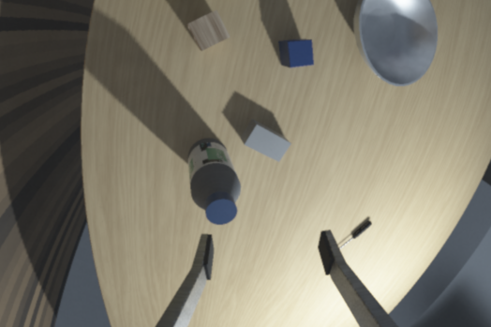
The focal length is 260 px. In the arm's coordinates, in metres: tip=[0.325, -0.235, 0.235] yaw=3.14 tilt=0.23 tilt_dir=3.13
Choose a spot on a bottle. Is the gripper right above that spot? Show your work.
Bottle: at (214, 180)
Going straight down, the gripper lands at: (218, 126)
Gap right in the picture: about -0.019 m
Gap up in the picture: about -0.021 m
Picture right, in the arm's axes = (cos(yaw), sin(yaw)) = (cos(3.14), sin(3.14)) = (-1.000, 0.002)
Picture up, in the arm's axes = (-sin(yaw), cos(yaw)) = (-0.002, -1.000)
Move = gap right * picture right + gap up * picture up = -0.019 * (-1.000, 0.002) + (-0.021) * (-0.002, -1.000) = (0.019, 0.021) m
New position = tip + move = (0.325, -0.235) + (0.019, 0.021) = (0.344, -0.214) m
Distance to move = sqrt(0.019^2 + 0.021^2) = 0.028 m
Lined up (within 0.02 m)? 0.028 >= 0.02, so no
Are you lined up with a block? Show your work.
Block: at (265, 141)
Going straight down, the gripper lands at: (218, 126)
Gap right in the picture: about 0.055 m
Gap up in the picture: about -0.017 m
Picture right, in the arm's axes = (cos(yaw), sin(yaw)) = (cos(3.14), sin(3.14)) = (-1.000, 0.002)
Picture up, in the arm's axes = (-sin(yaw), cos(yaw)) = (-0.002, -1.000)
Move = gap right * picture right + gap up * picture up = 0.055 * (-1.000, 0.002) + (-0.017) * (-0.002, -1.000) = (-0.055, 0.017) m
New position = tip + move = (0.325, -0.235) + (-0.055, 0.017) = (0.270, -0.218) m
Distance to move = sqrt((-0.055)^2 + 0.017^2) = 0.058 m
Lined up (within 0.02 m)? 0.058 >= 0.02, so no
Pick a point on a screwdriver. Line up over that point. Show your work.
Screwdriver: at (359, 231)
Going straight down, the gripper lands at: (218, 126)
Gap right in the picture: about 0.265 m
Gap up in the picture: about -0.243 m
Picture right, in the arm's axes = (cos(yaw), sin(yaw)) = (cos(3.14), sin(3.14)) = (-1.000, 0.002)
Picture up, in the arm's axes = (-sin(yaw), cos(yaw)) = (-0.002, -1.000)
Move = gap right * picture right + gap up * picture up = 0.265 * (-1.000, 0.002) + (-0.243) * (-0.002, -1.000) = (-0.265, 0.244) m
New position = tip + move = (0.325, -0.235) + (-0.265, 0.244) = (0.060, 0.009) m
Distance to move = sqrt((-0.265)^2 + 0.244^2) = 0.360 m
Lined up before the move (within 0.02 m)? 0.360 >= 0.02, so no
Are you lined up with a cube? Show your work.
Cube: at (296, 52)
Going straight down, the gripper lands at: (218, 126)
Gap right in the picture: about 0.090 m
Gap up in the picture: about 0.092 m
Picture right, in the arm's axes = (cos(yaw), sin(yaw)) = (cos(3.14), sin(3.14)) = (-1.000, 0.002)
Picture up, in the arm's axes = (-sin(yaw), cos(yaw)) = (-0.002, -1.000)
Move = gap right * picture right + gap up * picture up = 0.090 * (-1.000, 0.002) + 0.092 * (-0.002, -1.000) = (-0.090, -0.092) m
New position = tip + move = (0.325, -0.235) + (-0.090, -0.092) = (0.235, -0.327) m
Distance to move = sqrt((-0.090)^2 + (-0.092)^2) = 0.129 m
Lined up (within 0.02 m)? 0.129 >= 0.02, so no
